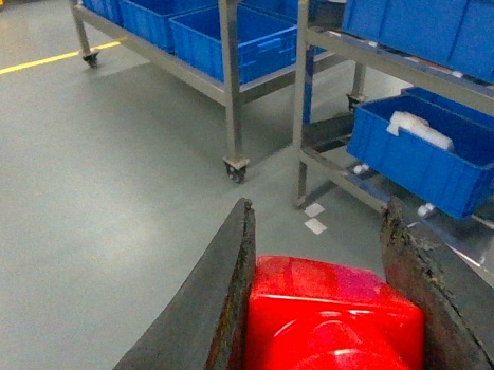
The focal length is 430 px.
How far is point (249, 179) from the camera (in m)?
1.688
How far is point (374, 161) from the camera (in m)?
1.306
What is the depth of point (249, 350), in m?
0.064
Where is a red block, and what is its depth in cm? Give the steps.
Pixel: (334, 312)
Endpoints: (249, 312), (423, 316)
Span in pixels = sqrt((423 - 249)**2 + (316 - 312)**2) = 174 px
Real span ~ 2.8 cm
Depth = focal length * real span / span in pixels = 430 * 2.8 / 174 = 6.9 cm
